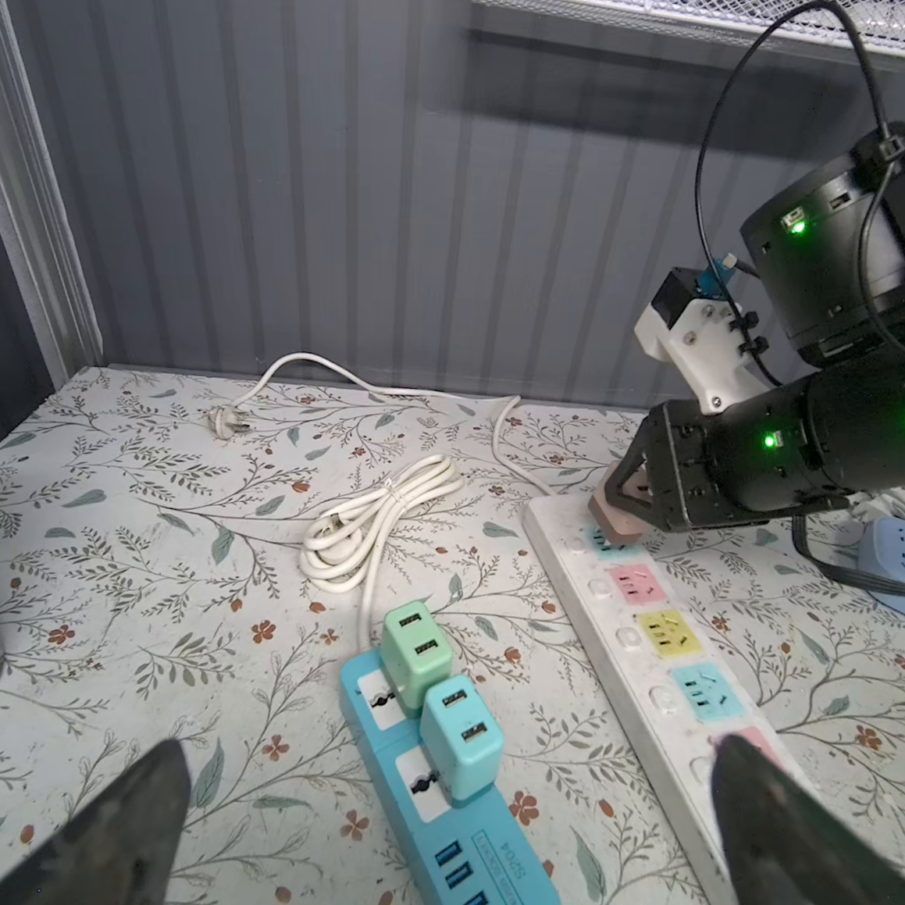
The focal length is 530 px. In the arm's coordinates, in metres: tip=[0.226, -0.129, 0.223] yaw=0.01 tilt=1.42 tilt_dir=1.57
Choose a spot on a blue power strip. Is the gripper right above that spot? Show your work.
Blue power strip: at (486, 888)
Where the gripper would land: below the picture
Error right in the picture ≈ 0.038 m
Error up in the picture ≈ 0.046 m
Picture right, in the arm's axes = (cos(yaw), sin(yaw)) = (cos(0.01), sin(0.01)) = (1.000, 0.010)
Picture up, in the arm's axes = (-sin(yaw), cos(yaw)) = (-0.010, 1.000)
Move = error right * picture right + error up * picture up = 0.038 * (1.000, 0.010) + 0.046 * (-0.010, 1.000) = (0.038, 0.046) m
Target = tip + move = (0.226, -0.129) + (0.038, 0.046) = (0.264, -0.083) m
Length of the move = sqrt(0.038^2 + 0.046^2) = 0.060 m
Lined up (within 0.02 m)? 0.060 >= 0.02, so no
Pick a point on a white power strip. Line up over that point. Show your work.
White power strip: at (679, 700)
Where the gripper would land: below the picture
Error right in the picture ≈ 0.164 m
Error up in the picture ≈ 0.139 m
Picture right, in the arm's axes = (cos(yaw), sin(yaw)) = (cos(0.01), sin(0.01)) = (1.000, 0.010)
Picture up, in the arm's axes = (-sin(yaw), cos(yaw)) = (-0.010, 1.000)
Move = error right * picture right + error up * picture up = 0.164 * (1.000, 0.010) + 0.139 * (-0.010, 1.000) = (0.163, 0.141) m
Target = tip + move = (0.226, -0.129) + (0.163, 0.141) = (0.389, 0.012) m
Length of the move = sqrt(0.163^2 + 0.141^2) = 0.216 m
Lined up before moving (within 0.02 m)? 0.216 >= 0.02, so no
